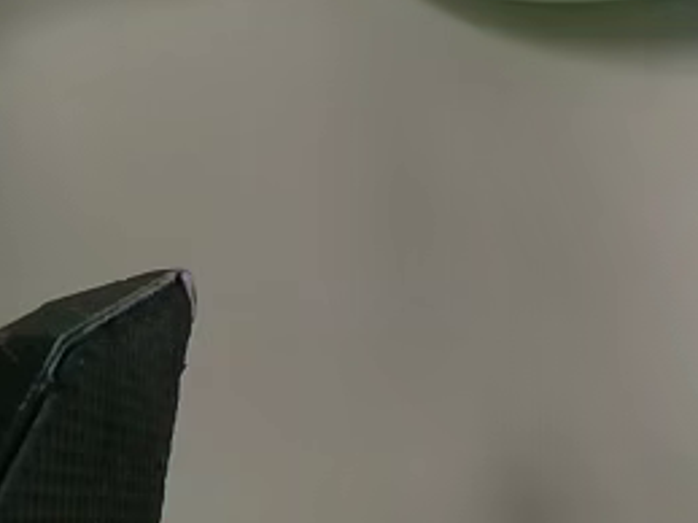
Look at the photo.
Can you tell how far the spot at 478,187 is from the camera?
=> Depth: 29.2cm.
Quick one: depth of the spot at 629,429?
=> 24.0cm, roughly.
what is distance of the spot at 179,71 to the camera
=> It's about 32.4cm away.
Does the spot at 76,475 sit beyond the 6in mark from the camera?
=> No
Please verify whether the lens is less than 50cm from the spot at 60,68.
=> Yes
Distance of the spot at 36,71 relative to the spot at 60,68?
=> I'd say 0.7cm.
